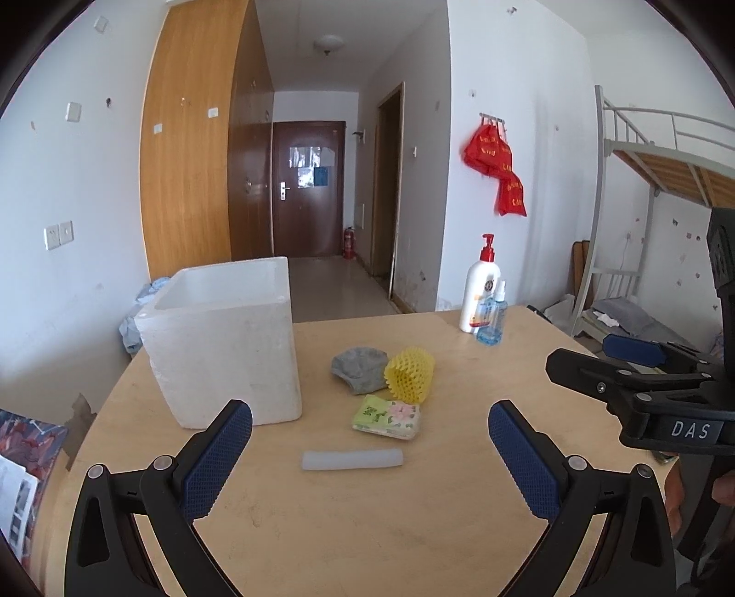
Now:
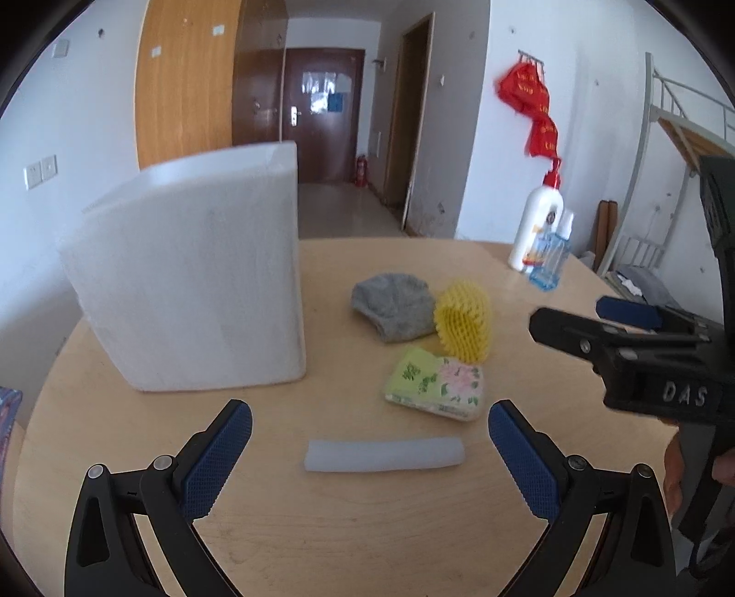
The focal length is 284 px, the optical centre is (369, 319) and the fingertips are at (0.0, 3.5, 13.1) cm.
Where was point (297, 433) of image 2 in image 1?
[297, 449]
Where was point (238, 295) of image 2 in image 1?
[260, 366]
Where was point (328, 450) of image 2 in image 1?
[316, 457]
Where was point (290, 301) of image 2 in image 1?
[289, 369]
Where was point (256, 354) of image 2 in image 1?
[271, 401]
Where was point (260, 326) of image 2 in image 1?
[273, 384]
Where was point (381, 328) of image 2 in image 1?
[351, 386]
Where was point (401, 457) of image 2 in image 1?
[361, 459]
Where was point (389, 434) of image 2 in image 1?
[355, 448]
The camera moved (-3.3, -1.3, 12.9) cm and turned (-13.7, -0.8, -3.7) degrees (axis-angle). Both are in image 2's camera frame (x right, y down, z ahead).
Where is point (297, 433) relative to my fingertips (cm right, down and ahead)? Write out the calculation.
In image 1: (297, 449)
Lens distortion: too large to triangulate
Depth ~ 18.5 cm
Right of the camera ~ -5.1 cm
Down from the camera ~ 8.0 cm
Offset = (right, down, depth) - fingertips = (-5.1, 8.0, 18.5) - (0.0, 3.5, 13.1) = (-5.1, 4.5, 5.4) cm
Between the fingers? no
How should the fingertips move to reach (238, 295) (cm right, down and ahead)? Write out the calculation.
In image 1: (260, 366)
Lens distortion: small
With the camera's turn undone = (260, 366) rotated by (13.7, 0.8, 3.7) degrees = (265, 291)
Shift in x = 265 - 238 = 27 px
Pixels from centre = 265 - 369 = -104 px
Depth = (focal length * move right - pixels from centre * move ahead) / shift = (284 * (-3.3) - (-104) * 12.9) / 27 = (-937.2 - (-1341.6)) / 27 = 404.4 / 27 = 15.0 cm
Right of the camera ~ -7.6 cm
Down from the camera ~ -1.4 cm
Offset = (right, down, depth) - fingertips = (-7.6, -1.4, 15.0) - (0.0, 3.5, 13.1) = (-7.6, -4.9, 1.9) cm
Between the fingers? no
